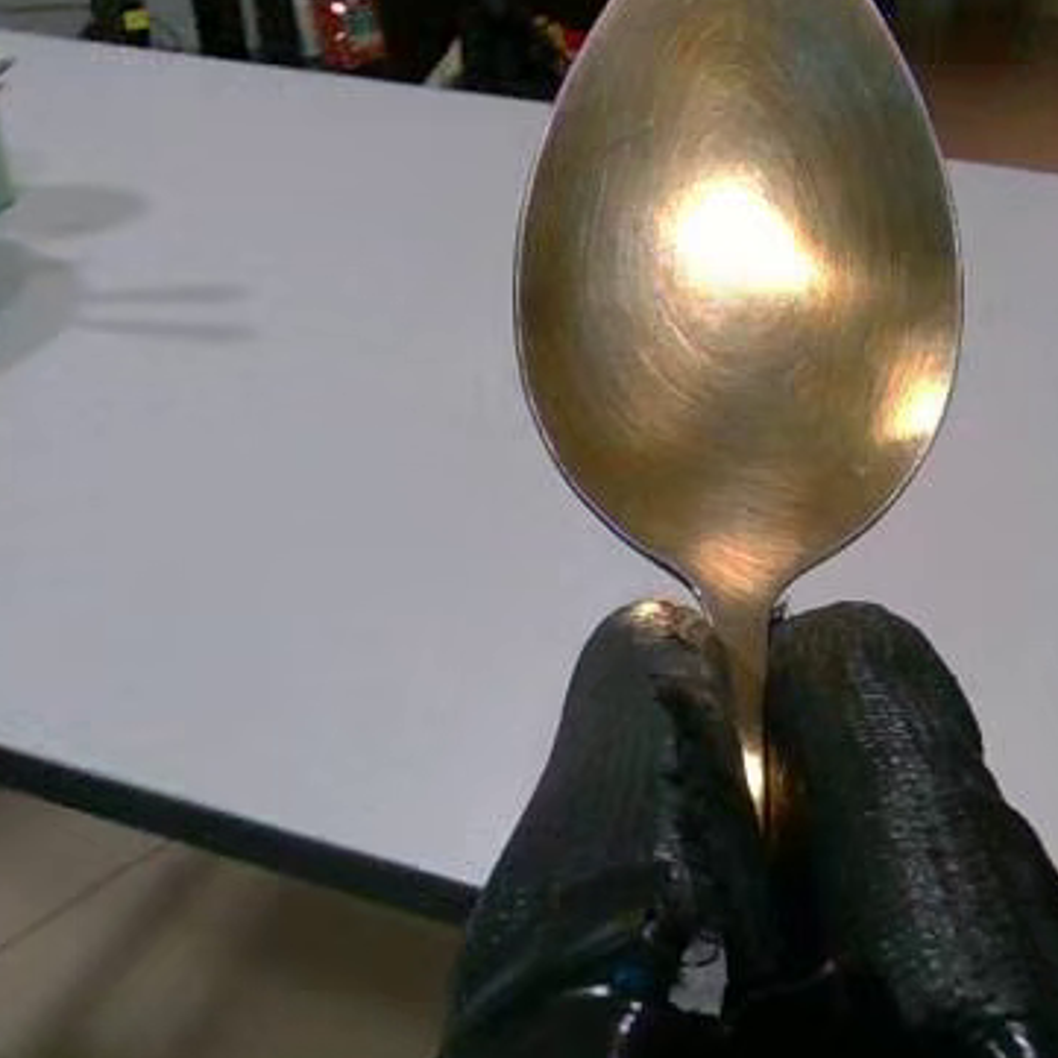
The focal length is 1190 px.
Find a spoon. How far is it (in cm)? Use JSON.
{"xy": [734, 241], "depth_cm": 11.3}
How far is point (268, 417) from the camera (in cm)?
42.5
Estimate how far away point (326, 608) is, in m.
0.331
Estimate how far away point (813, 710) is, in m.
0.085
